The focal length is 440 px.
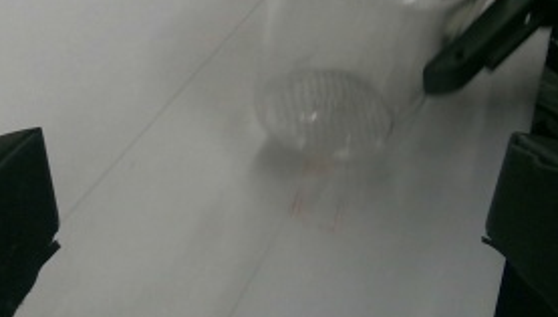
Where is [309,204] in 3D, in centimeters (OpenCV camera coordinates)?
(1.5, 2.5, 23.0)

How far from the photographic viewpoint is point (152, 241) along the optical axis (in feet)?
0.660

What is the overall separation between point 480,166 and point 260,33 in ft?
0.540

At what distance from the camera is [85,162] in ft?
0.725

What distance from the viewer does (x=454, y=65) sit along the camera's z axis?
0.159 m

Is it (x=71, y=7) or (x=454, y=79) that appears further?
(x=71, y=7)

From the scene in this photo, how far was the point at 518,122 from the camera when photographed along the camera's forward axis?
296 millimetres

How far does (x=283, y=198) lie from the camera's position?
9.01 inches

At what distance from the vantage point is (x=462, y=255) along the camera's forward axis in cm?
22.7

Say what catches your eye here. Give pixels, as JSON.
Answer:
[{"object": "clear glass jar", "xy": [327, 75]}]

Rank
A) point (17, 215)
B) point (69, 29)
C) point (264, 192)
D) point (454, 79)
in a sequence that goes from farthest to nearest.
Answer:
point (69, 29) > point (264, 192) > point (454, 79) > point (17, 215)

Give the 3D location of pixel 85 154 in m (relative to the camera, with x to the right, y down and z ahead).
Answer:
(-0.103, -0.002, 0.224)

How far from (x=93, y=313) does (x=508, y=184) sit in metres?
0.164

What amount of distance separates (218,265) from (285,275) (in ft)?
0.104

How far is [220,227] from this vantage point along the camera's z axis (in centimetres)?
21.2

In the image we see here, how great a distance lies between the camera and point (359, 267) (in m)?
0.213

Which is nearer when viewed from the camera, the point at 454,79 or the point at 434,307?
the point at 454,79

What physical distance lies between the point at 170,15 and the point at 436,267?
232 mm
